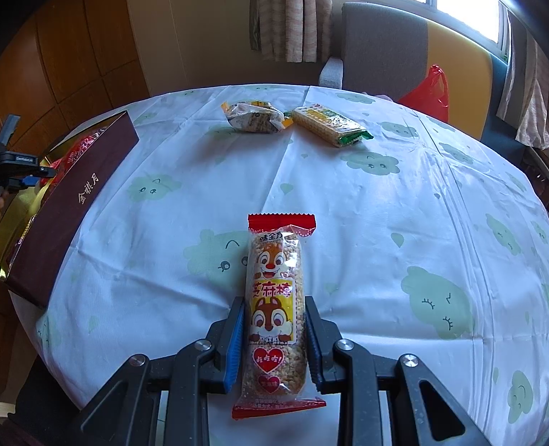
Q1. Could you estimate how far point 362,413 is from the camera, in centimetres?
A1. 3.9 cm.

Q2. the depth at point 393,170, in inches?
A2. 8.0 in.

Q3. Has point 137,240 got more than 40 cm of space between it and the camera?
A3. No.

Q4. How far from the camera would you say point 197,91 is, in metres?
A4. 0.402 m.

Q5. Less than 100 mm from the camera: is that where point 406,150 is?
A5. No.

